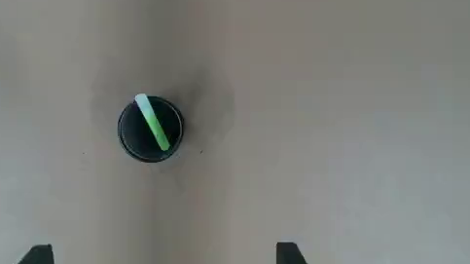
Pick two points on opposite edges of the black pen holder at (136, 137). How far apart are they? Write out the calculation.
Physical size ≈ 9.6 cm
Edge pixels: (118, 129), (183, 129)
Size in the image = 183 - 118 = 65 px
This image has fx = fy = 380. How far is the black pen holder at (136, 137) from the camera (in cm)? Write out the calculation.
Depth = focal length × physical size / size in the image = 380 × 9.6 / 65 = 56.1 cm
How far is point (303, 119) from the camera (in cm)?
58.9
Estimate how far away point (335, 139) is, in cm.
58.6
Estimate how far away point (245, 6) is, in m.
0.59
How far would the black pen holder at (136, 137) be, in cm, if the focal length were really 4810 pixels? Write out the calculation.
Depth = focal length × physical size / size in the image = 4810 × 9.6 / 65 = 710.4 cm
